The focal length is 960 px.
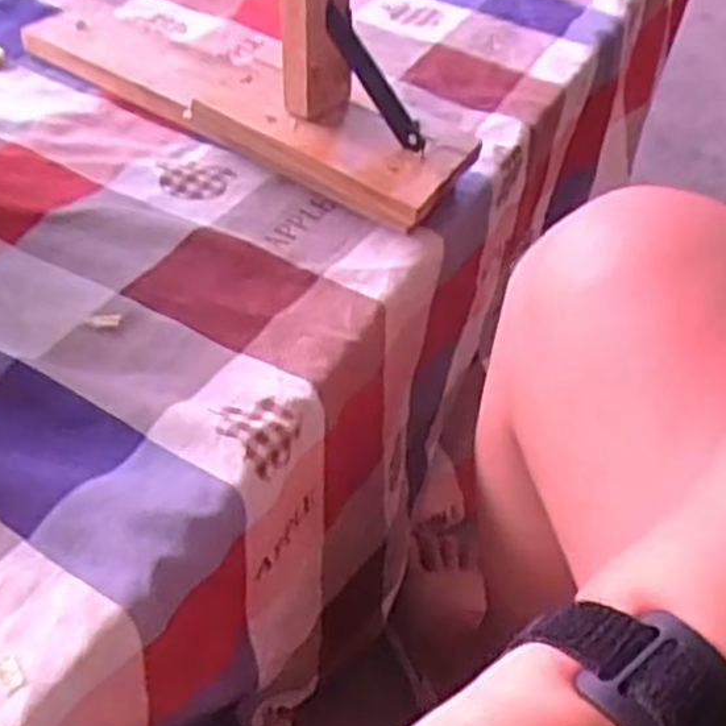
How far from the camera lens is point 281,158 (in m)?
0.57

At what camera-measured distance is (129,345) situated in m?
0.48

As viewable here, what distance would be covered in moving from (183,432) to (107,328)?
0.08m

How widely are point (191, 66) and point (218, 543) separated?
36.8cm

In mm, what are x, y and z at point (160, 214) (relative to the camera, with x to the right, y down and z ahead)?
(-117, -86, 557)

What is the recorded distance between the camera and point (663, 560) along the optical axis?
274 mm

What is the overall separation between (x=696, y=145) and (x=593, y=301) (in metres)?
1.17

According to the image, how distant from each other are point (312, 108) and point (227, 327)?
160 mm

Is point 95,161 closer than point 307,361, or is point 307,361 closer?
point 307,361

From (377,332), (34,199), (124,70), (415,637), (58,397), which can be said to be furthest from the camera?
(415,637)

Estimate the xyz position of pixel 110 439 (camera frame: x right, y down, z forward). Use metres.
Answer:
(-0.113, 0.034, 0.432)

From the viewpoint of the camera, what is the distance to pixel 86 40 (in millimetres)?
669

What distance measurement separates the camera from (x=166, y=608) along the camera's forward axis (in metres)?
0.39

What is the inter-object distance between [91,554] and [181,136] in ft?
1.07

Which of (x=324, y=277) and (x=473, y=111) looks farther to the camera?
(x=473, y=111)

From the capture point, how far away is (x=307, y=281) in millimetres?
522

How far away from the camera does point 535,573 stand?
19.20 inches

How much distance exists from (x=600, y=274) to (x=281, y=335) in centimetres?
17.3

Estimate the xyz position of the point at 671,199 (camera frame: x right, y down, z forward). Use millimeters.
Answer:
(132, -70, 407)

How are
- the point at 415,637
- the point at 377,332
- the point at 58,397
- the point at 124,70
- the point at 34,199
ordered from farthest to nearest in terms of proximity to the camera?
the point at 415,637 → the point at 124,70 → the point at 34,199 → the point at 377,332 → the point at 58,397

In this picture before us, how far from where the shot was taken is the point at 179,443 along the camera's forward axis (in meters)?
0.43

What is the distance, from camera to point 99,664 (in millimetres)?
361

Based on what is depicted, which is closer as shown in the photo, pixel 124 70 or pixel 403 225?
pixel 403 225
